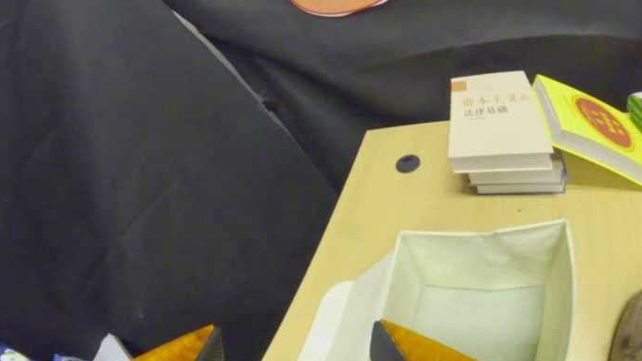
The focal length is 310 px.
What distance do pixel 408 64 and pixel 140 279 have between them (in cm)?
93.4

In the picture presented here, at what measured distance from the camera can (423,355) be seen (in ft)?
0.324

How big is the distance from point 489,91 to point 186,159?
73.4 centimetres

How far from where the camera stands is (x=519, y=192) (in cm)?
46.4

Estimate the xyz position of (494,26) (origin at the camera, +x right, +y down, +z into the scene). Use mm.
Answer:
(392, -405, 521)

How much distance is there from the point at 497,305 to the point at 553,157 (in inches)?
10.84

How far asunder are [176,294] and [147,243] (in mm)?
194

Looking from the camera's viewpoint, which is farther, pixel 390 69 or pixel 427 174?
pixel 390 69

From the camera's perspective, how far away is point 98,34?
55.4 centimetres

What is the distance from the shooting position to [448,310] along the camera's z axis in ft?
1.248

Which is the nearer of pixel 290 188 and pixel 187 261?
pixel 187 261

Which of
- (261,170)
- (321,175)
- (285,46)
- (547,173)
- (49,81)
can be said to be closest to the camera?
(547,173)

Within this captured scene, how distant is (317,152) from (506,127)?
2.244ft

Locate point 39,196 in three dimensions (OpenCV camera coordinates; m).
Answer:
(-0.652, 0.017, 0.495)

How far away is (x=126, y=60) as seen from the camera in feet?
2.022

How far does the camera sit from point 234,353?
33.18 inches

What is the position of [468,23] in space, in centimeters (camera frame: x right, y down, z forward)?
(33.5, -41.1, 54.6)

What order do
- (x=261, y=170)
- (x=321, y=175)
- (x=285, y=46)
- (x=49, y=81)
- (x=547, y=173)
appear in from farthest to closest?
(x=321, y=175)
(x=261, y=170)
(x=285, y=46)
(x=49, y=81)
(x=547, y=173)

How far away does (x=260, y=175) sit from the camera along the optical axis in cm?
88.3

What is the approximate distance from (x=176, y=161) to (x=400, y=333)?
2.445 ft

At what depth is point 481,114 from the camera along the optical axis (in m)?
0.492

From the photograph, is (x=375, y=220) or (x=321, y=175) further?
(x=321, y=175)

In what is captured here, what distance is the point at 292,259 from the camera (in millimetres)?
979
